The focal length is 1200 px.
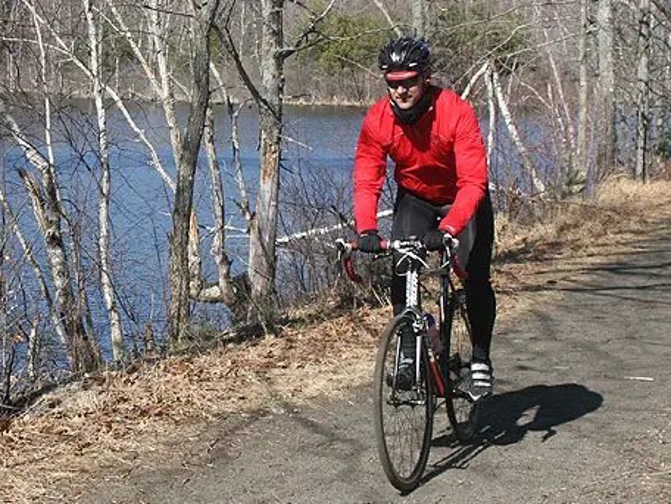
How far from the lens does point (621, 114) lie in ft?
81.0

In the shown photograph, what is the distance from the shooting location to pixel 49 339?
992 cm

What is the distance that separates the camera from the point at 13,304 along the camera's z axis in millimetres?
9900

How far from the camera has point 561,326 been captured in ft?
32.5

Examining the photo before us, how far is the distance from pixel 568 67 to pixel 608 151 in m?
7.05

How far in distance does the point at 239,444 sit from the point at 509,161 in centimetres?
1189

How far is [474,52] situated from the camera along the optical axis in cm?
1921

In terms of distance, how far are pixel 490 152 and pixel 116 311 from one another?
6.41 m

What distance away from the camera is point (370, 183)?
5714 millimetres

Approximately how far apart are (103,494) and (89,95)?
39.0ft

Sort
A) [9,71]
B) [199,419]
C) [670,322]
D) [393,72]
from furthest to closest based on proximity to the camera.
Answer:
[9,71] > [670,322] > [199,419] > [393,72]

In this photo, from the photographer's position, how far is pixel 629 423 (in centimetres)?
688

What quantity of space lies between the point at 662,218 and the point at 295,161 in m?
7.88

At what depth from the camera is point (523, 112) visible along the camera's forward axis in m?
21.3

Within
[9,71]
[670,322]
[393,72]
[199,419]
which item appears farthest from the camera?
[9,71]

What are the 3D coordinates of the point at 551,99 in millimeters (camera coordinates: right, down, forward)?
(3524, -2491, 19681)

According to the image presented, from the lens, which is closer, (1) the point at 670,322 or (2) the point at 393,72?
(2) the point at 393,72

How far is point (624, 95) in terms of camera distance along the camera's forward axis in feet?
90.1

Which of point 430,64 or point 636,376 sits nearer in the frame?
point 430,64

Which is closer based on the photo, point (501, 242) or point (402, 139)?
point (402, 139)

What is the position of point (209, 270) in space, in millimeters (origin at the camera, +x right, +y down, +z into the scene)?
(-1875, 274, 17800)

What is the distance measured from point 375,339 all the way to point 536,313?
6.19 feet

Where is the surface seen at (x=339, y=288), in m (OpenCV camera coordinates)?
(0.04, 0.35, 11.62)
